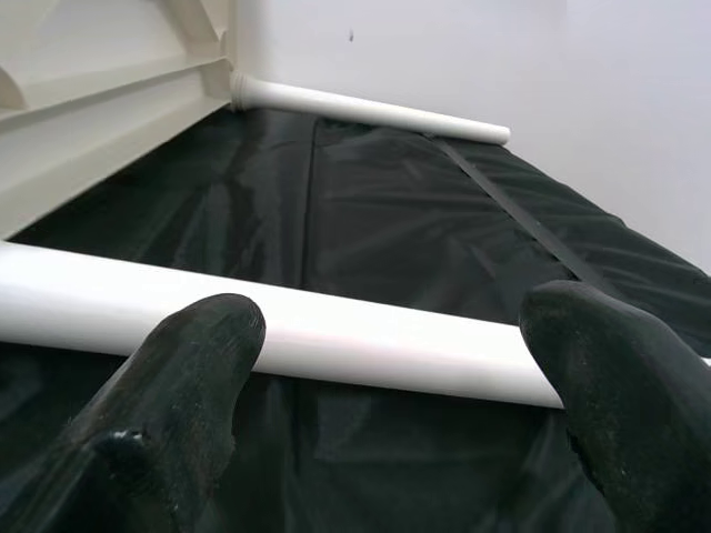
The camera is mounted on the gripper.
Q1. If I'm looking through this camera, how far away is the white table leg located at [332, 339]? In meters, please. Leave out the unit.
A1. 0.152

Q2. Depth estimate for pixel [608, 239], please. In meters, please. Leave out the unit.
A2. 0.338

Q3. What distance separates pixel [619, 265] from the camera? In meters, please. Leave out the unit.
A3. 0.302

Q4. Could you check which is nearer to the camera, pixel [422, 369] or pixel [691, 279]?
A4. pixel [422, 369]

